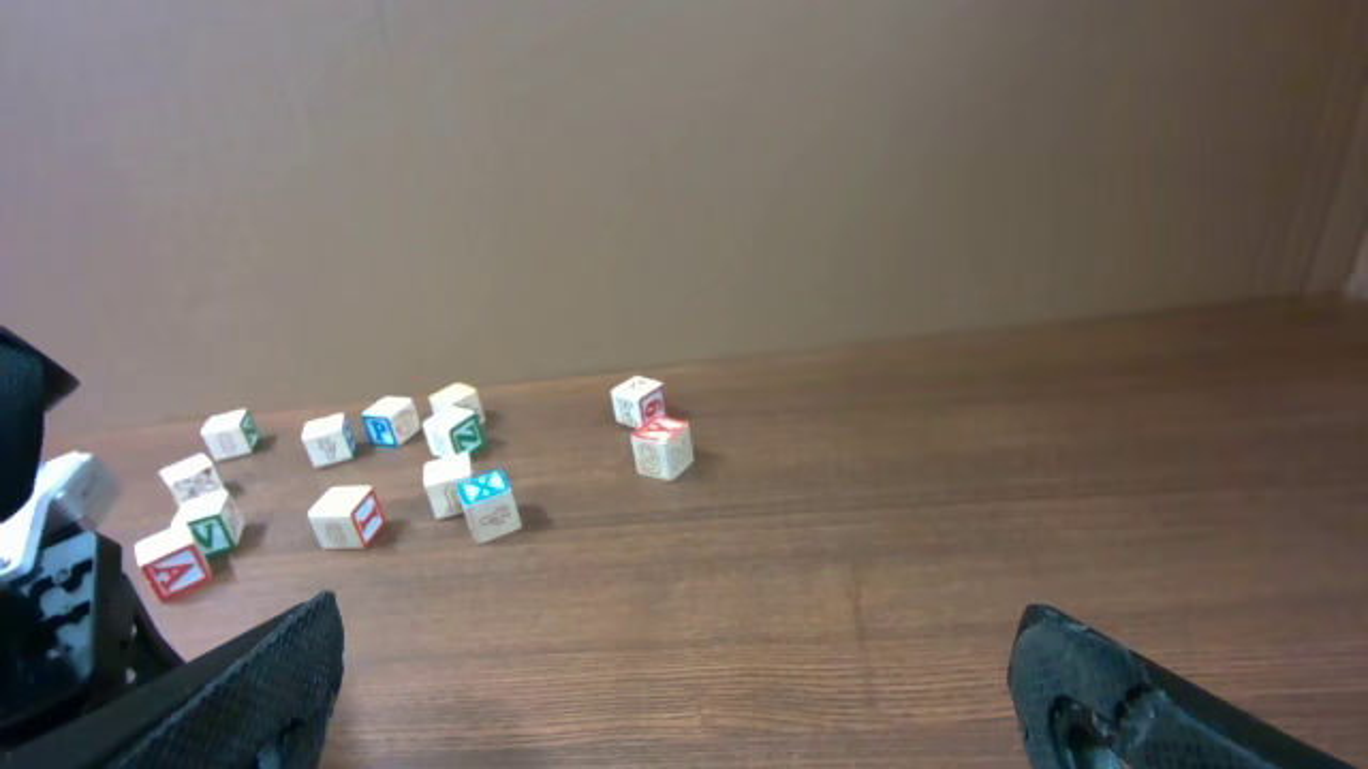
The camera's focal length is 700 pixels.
Q: To grab the horse cube at column 663, row 445 from the side while staying clear of the pale cube at column 443, row 471, approach from its right or left side, camera's view?
A: right
Q: Of left or right, which half of the picture lacks the pale cube at column 443, row 471?
A: right
